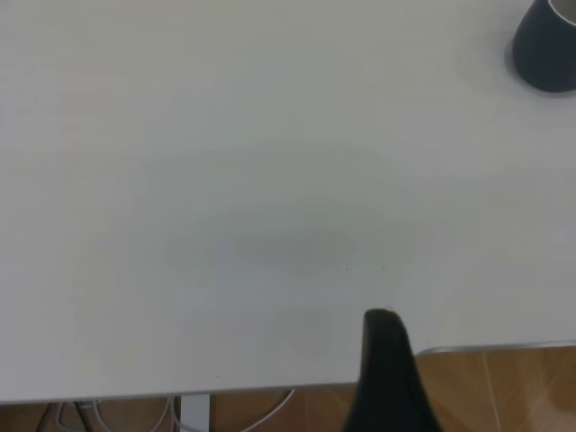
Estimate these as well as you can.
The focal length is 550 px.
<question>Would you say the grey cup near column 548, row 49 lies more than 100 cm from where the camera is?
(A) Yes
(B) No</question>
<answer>B</answer>
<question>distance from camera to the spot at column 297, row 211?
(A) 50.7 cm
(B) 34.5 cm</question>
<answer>A</answer>
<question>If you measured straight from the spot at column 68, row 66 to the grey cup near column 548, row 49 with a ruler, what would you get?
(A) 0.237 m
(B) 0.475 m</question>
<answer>B</answer>
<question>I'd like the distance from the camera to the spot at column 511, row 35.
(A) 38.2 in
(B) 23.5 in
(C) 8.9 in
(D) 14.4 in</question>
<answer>B</answer>
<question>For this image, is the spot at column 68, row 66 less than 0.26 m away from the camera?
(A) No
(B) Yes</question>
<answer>A</answer>
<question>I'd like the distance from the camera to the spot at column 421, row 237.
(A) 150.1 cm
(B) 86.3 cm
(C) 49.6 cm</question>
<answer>C</answer>
